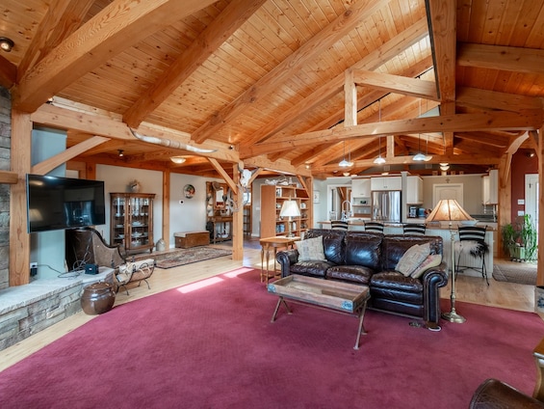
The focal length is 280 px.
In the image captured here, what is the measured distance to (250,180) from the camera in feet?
22.6

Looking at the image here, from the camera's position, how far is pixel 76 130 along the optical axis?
399 centimetres

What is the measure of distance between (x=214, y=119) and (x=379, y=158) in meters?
3.88

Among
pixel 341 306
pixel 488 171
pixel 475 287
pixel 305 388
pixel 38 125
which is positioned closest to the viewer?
pixel 305 388

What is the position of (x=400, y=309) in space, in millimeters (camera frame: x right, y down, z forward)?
(1538, 1251, 3300)

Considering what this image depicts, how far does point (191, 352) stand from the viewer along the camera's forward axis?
8.48 feet

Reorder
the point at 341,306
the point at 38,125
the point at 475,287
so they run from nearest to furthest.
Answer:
the point at 341,306, the point at 38,125, the point at 475,287

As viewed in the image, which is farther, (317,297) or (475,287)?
(475,287)

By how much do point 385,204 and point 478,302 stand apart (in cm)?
521

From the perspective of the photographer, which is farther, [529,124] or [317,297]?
[529,124]

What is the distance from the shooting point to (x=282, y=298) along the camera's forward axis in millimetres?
3238

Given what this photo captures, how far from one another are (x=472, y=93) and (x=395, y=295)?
10.8ft

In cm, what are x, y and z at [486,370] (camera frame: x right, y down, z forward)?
(176, 136, 225)

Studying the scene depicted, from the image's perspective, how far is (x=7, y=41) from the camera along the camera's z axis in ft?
9.37

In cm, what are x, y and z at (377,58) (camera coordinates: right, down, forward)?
(173, -238, 450)

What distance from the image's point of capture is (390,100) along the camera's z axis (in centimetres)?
641

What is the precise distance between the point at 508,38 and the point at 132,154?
734cm

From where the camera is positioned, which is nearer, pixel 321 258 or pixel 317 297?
pixel 317 297

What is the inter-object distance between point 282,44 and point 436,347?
4.21 meters

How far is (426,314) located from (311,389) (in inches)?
71.1

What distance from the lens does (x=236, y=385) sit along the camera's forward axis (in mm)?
2113

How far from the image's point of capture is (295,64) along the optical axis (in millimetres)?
4228

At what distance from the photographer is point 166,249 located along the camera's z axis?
8166 millimetres
